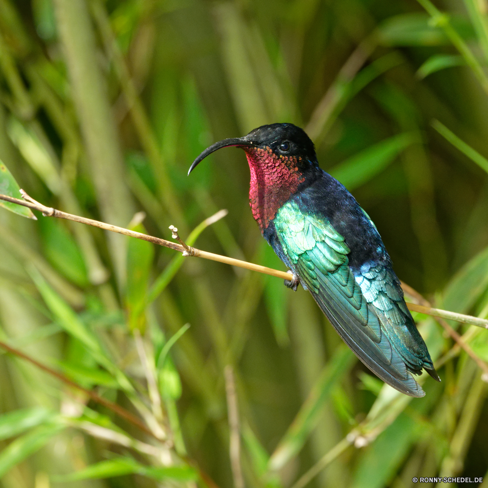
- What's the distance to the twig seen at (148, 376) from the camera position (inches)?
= 9.8
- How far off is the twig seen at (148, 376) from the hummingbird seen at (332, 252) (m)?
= 0.069
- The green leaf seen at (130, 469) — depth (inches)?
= 9.6
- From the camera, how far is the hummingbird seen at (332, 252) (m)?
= 0.240
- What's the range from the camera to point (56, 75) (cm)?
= 30.2
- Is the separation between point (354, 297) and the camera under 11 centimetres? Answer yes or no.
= No
